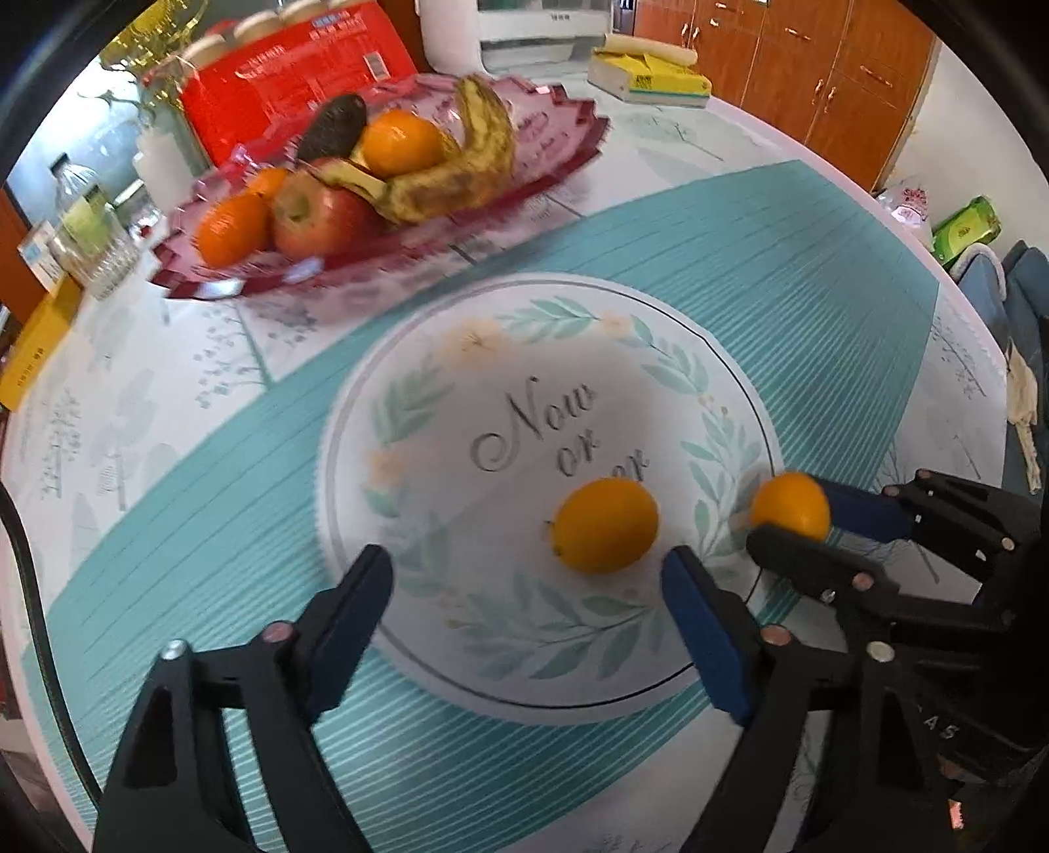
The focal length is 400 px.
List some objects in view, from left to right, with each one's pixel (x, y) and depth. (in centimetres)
red apple: [311, 217], 15.2 cm
yellow banana: [482, 170], 17.7 cm
red fruit bowl: [557, 134], 18.9 cm

